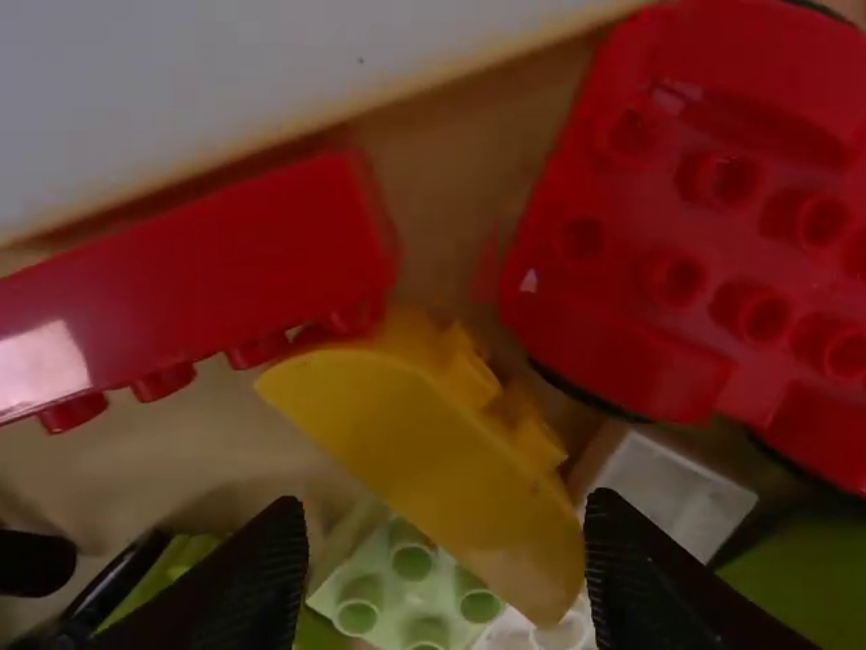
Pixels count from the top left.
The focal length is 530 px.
Query: Do you know how wide the yellow block is?
A. 7.3 cm
B. 4.3 cm
C. 2.6 cm
D. 1.5 cm
Result: C.
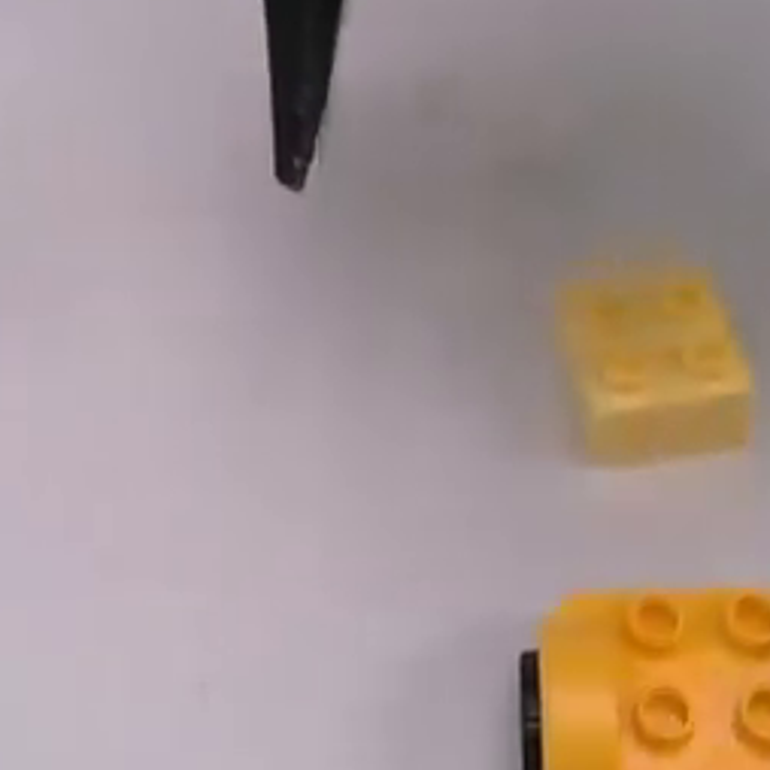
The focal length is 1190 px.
Query: Do you know how wide the yellow square plastic brick is?
A. 3.4 cm
B. 7.2 cm
C. 1.6 cm
D. 15.2 cm
Result: A.
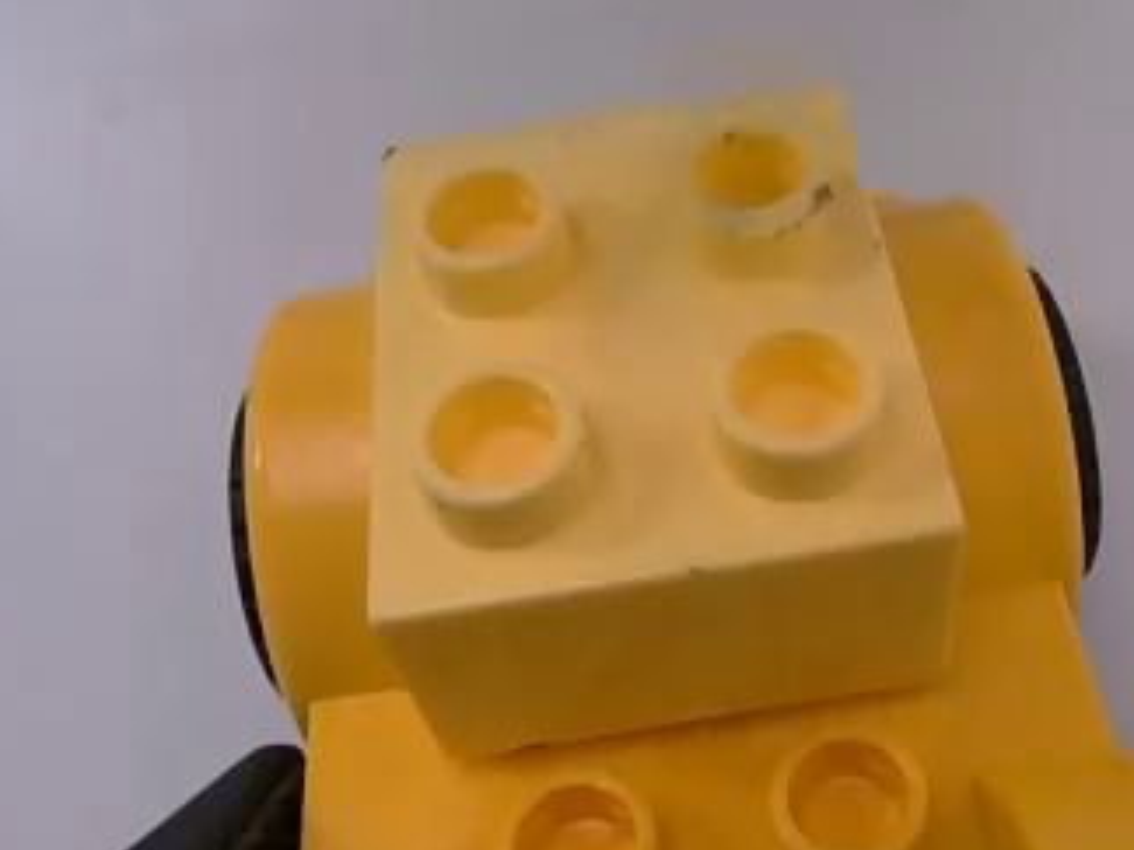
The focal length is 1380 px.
Query: Do you know how wide the pale yellow two-by-two block is?
A. 3.3 cm
B. 1.6 cm
C. 0.8 cm
D. 6.5 cm
Result: A.
